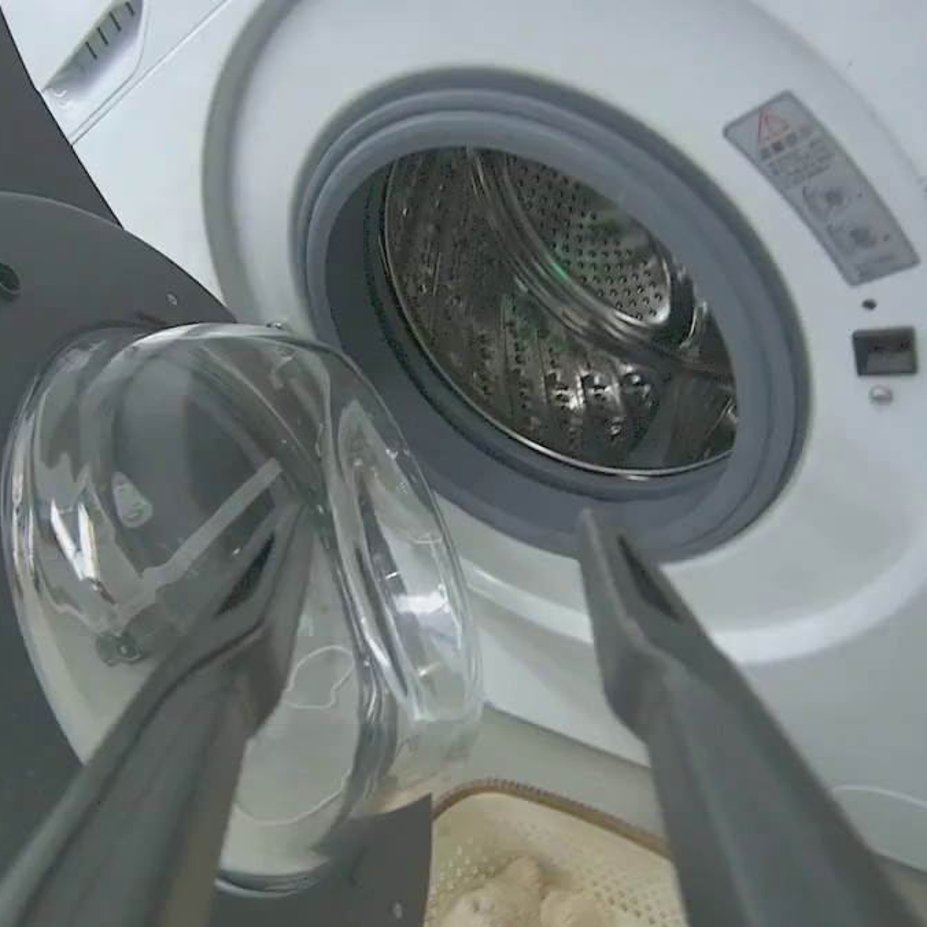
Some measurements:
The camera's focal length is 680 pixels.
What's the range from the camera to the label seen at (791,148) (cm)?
Close to 24.9 centimetres.
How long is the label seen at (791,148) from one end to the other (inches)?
Best guess, 3.2 inches.
